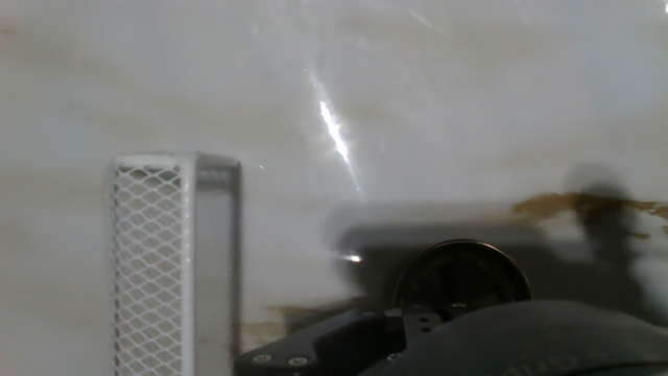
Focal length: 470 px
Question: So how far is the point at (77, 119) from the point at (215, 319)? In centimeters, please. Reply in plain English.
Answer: A straight line from the point at (77, 119) to the point at (215, 319) would be 11.2 cm long.

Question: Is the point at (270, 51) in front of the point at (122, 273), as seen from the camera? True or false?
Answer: False

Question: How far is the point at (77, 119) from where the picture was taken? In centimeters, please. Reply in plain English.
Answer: The range from the camera to the point at (77, 119) is 21.9 cm.

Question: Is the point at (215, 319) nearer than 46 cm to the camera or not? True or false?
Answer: True

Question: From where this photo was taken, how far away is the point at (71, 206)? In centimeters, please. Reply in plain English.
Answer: The point at (71, 206) sits 21.9 cm from the camera.

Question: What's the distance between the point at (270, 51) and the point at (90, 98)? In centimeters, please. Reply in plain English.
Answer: Measured in 3D, the distance from the point at (270, 51) to the point at (90, 98) is 8.6 cm.

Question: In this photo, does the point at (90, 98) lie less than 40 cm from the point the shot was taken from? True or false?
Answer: True

